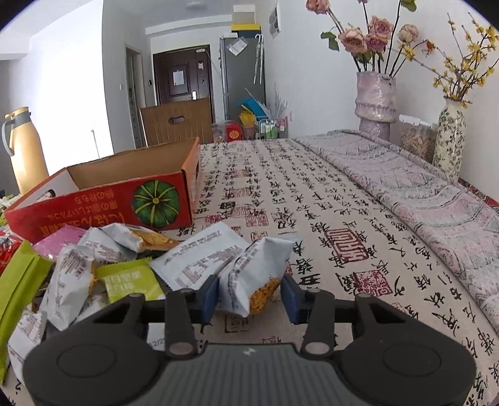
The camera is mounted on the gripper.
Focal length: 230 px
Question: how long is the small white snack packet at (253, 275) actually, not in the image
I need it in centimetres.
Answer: About 5 cm

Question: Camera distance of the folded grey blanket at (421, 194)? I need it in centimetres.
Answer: About 32 cm

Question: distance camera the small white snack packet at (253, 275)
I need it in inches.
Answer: About 5 in

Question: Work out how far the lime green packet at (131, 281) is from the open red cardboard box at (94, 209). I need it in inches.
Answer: About 5 in

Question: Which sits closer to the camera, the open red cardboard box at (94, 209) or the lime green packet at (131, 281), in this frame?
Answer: The lime green packet

